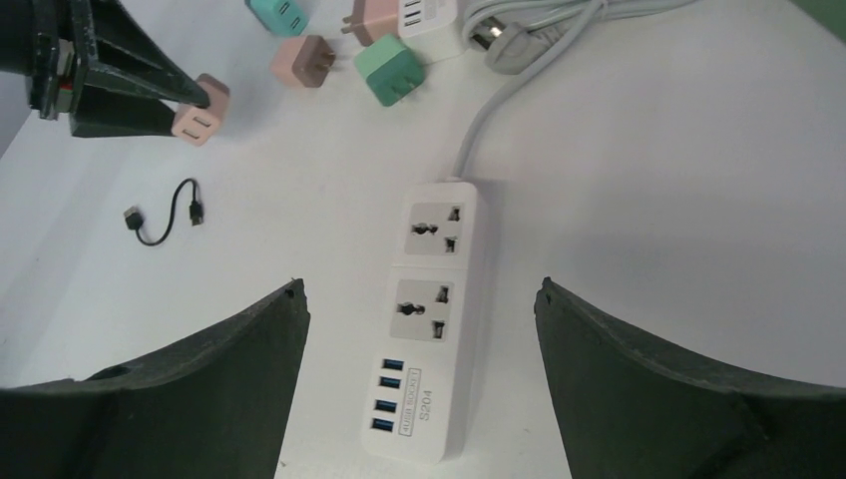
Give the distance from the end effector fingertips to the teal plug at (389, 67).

9 inches

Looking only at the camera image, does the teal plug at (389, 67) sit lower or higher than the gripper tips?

higher

